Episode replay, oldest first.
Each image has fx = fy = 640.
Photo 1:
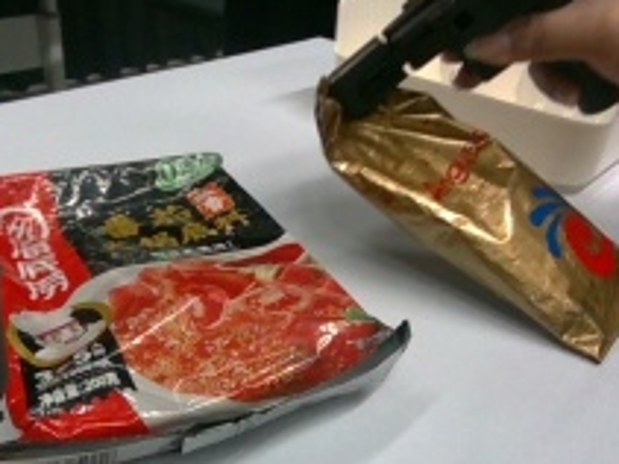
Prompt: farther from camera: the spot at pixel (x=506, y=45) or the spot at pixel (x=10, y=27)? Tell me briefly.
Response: That's the spot at pixel (x=10, y=27).

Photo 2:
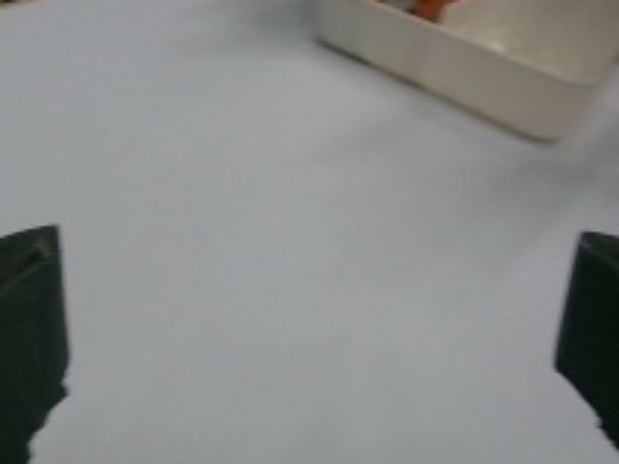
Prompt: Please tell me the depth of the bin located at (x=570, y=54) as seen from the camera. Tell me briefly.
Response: I'd say 536 mm.

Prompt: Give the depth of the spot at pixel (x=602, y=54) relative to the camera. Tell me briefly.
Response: Close to 521 mm.

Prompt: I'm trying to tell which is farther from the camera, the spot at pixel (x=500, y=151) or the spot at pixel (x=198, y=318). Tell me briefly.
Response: The spot at pixel (x=500, y=151), I'd say.

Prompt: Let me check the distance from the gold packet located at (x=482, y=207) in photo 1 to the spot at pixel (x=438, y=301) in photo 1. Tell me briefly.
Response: 51 mm

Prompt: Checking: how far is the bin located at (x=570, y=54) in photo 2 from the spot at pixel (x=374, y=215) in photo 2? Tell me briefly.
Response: I get 281 mm.

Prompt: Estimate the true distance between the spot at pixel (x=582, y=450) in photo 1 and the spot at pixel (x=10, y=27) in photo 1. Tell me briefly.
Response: Just about 1877 mm.

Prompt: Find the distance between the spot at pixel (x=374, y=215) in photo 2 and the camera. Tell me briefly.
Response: 361 mm or so.

